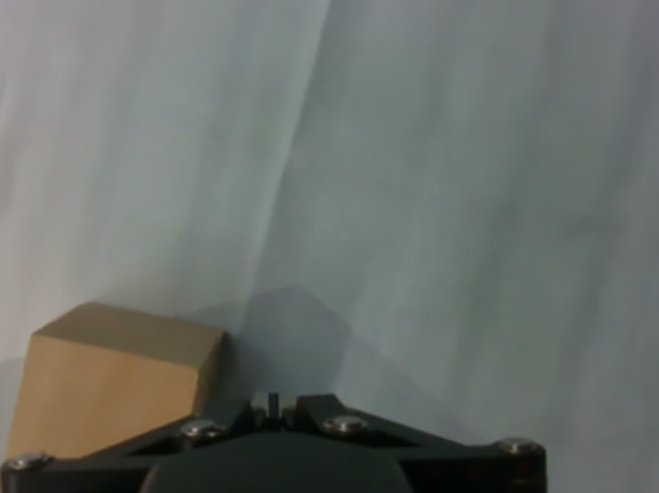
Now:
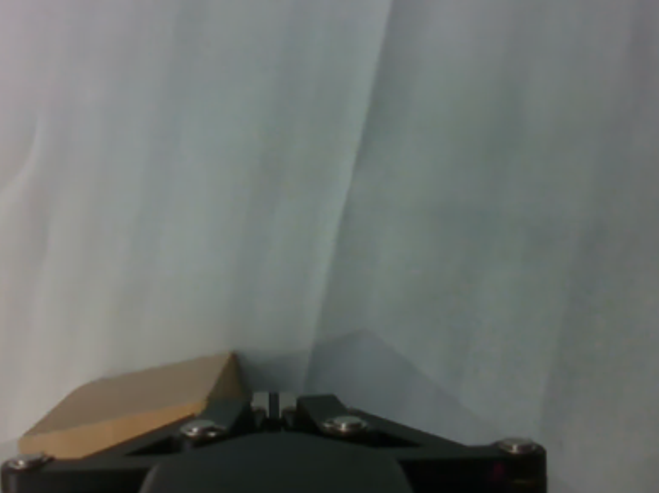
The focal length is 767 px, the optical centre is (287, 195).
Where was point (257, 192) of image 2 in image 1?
[205, 157]
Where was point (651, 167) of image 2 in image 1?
[560, 152]
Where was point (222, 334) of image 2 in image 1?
[167, 283]
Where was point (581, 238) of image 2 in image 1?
[494, 213]
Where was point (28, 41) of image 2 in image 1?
[2, 8]
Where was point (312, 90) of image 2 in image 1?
[259, 67]
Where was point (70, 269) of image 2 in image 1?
[32, 218]
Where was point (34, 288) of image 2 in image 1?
out of view
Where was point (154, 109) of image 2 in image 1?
[114, 76]
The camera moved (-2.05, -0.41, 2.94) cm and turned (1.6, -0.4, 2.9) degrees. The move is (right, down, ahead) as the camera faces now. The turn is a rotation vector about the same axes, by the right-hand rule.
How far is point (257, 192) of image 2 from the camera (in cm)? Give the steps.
Same point in image 1: (205, 157)
Lens distortion: small
With the camera's turn undone = (205, 157) rotated by (-1.6, 0.4, -2.9) degrees = (209, 183)
Parallax in x = 209 - 257 = -48 px
Pixels from centre = 209 - 287 = -78 px
Depth = (focal length × move right - pixels from centre × move ahead) / parallax = (767 × (-2.05) - (-78) × 2.94) / (-48) = (-1572.35 - (-229.32)) / (-48) = -1343.03 / (-48) = 28.0 cm
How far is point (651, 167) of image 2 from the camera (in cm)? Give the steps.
Same point in image 1: (560, 152)
Lens distortion: small
With the camera's turn undone = (560, 152) rotated by (-1.6, 0.4, -2.9) degrees = (564, 159)
Parallax in x = 564 - 651 = -87 px
Pixels from centre = 564 - 287 = 277 px
Depth = (focal length × move right - pixels from centre × move ahead) / parallax = (767 × (-2.05) - 277 × 2.94) / (-87) = (-1572.35 - 814.38) / (-87) = -2386.73 / (-87) = 27.4 cm
